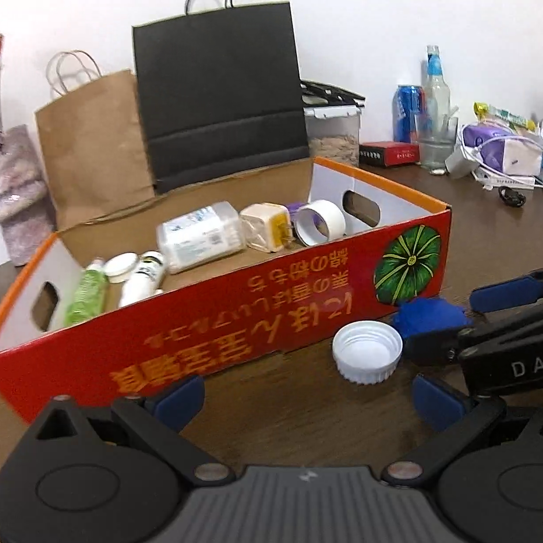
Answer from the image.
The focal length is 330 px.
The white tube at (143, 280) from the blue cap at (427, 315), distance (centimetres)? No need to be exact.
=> 23 centimetres
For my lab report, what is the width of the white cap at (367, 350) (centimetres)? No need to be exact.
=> 4 centimetres
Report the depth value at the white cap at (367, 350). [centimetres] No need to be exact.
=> 18 centimetres
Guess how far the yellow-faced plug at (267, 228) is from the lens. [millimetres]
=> 304 millimetres
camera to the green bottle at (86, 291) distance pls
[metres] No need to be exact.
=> 0.25 metres
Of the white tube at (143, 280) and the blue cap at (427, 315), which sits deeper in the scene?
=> the white tube
